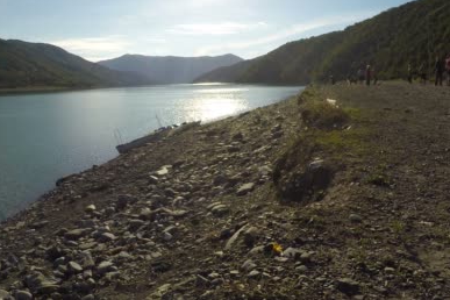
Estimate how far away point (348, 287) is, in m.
5.730
